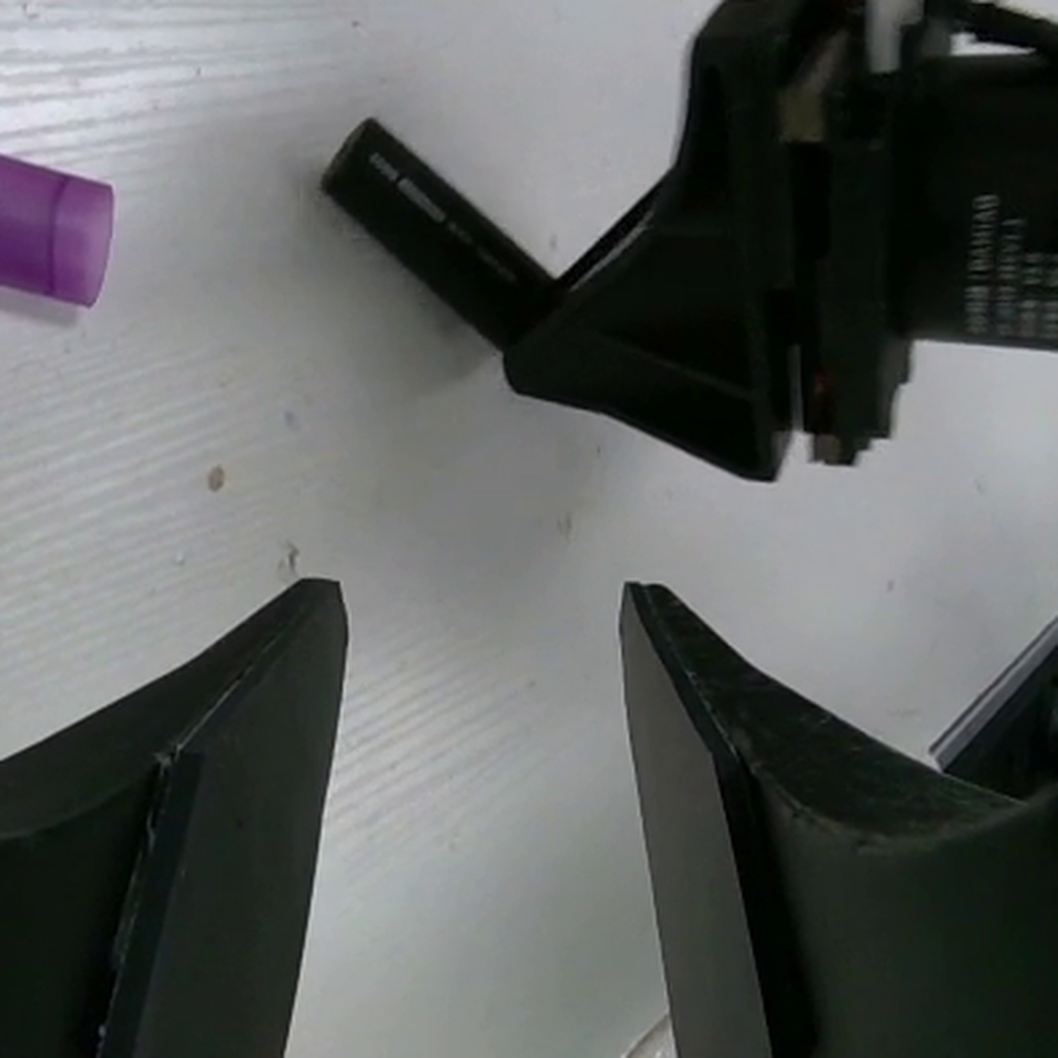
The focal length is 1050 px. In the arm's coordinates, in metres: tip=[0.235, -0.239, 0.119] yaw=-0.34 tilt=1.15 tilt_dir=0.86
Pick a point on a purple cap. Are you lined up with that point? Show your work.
Purple cap: pixel (22, 226)
Where the gripper would land, going straight down: (183, 612)
Offset right in the image ≈ -0.042 m
Offset up in the image ≈ 0.075 m
Image right, in the arm's axes = (cos(yaw), sin(yaw)) = (cos(-0.34), sin(-0.34)) = (0.943, -0.333)
Image up, in the arm's axes = (-sin(yaw), cos(yaw)) = (0.333, 0.943)
Move = offset right × image right + offset up × image up = -0.042 × (0.943, -0.333) + 0.075 × (0.333, 0.943) = (-0.015, 0.085) m
Goal = tip + move = (0.235, -0.239) + (-0.015, 0.085) = (0.220, -0.154) m
Length of the move = √((-0.015)² + 0.085²) = 0.086 m
Lined up (within 0.02 m)? 0.086 ≥ 0.02, so no
